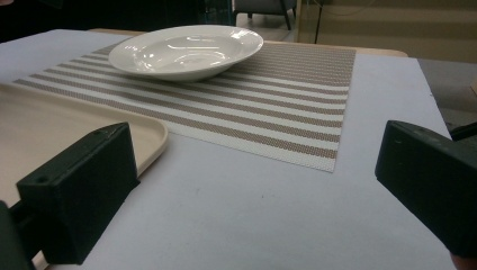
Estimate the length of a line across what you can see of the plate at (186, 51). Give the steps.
Real span: about 20.0 cm
Edge pixels: (110, 52), (257, 52)
Span in the image = 257 - 110 = 147 px
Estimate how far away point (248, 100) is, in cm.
28.1
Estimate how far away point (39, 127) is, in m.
0.249
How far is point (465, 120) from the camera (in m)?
1.436
